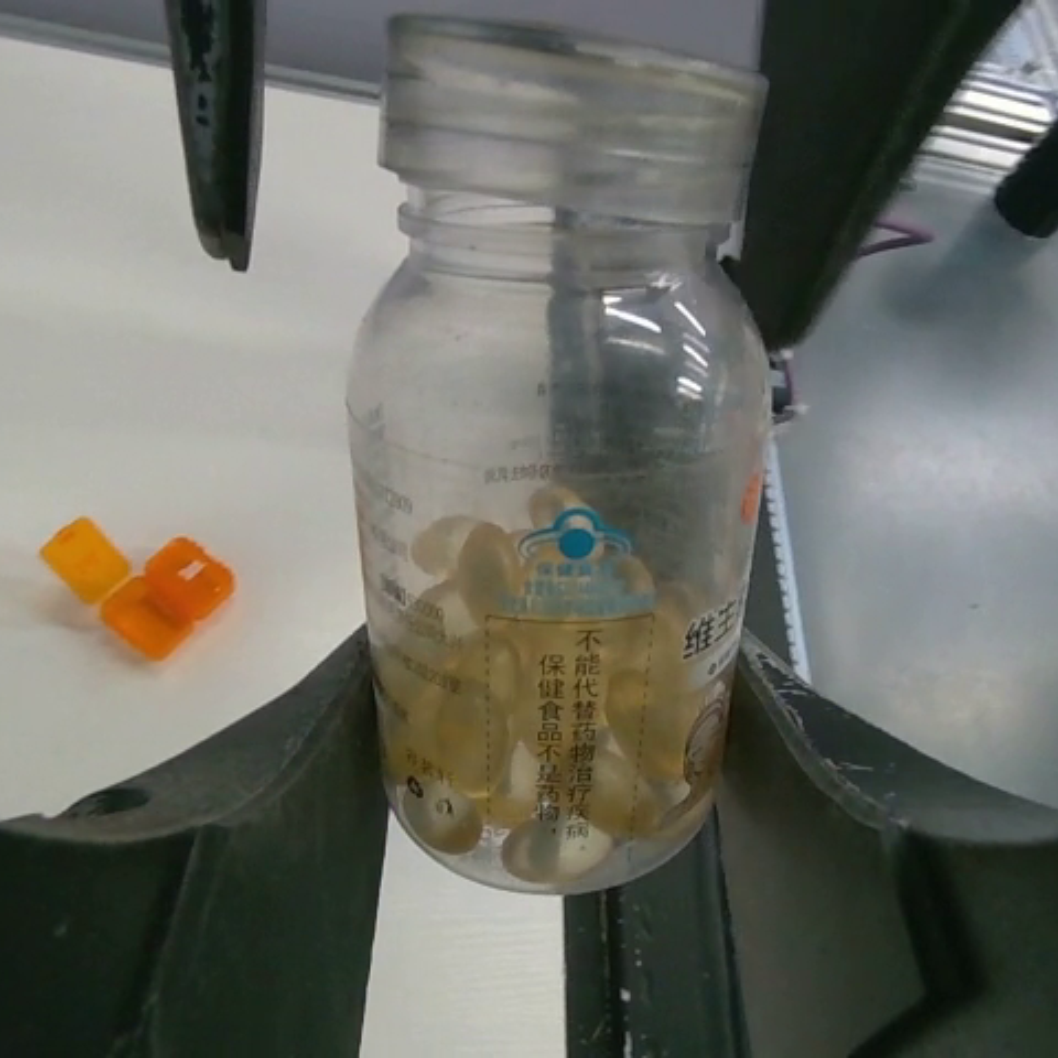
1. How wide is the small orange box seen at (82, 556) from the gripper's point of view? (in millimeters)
38
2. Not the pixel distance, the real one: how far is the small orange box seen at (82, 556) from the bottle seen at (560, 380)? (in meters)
0.410
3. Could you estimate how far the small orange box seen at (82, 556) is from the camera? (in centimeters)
41.9
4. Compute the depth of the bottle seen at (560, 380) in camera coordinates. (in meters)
0.086
